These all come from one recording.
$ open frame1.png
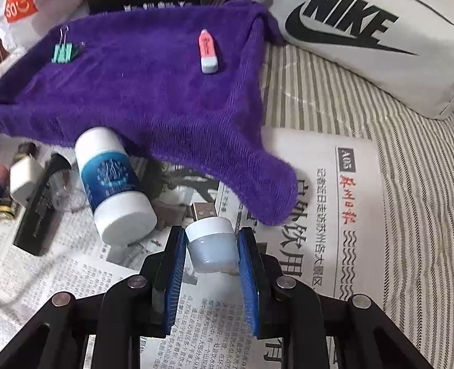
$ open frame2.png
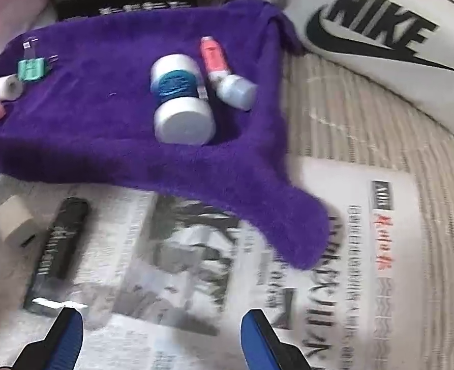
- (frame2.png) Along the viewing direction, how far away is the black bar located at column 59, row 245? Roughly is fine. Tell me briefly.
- Close to 17 cm.
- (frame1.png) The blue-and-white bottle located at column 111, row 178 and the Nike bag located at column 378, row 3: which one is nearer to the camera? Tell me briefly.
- The blue-and-white bottle.
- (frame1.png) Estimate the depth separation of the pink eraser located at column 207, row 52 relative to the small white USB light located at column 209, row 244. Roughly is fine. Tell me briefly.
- Something like 12 cm.
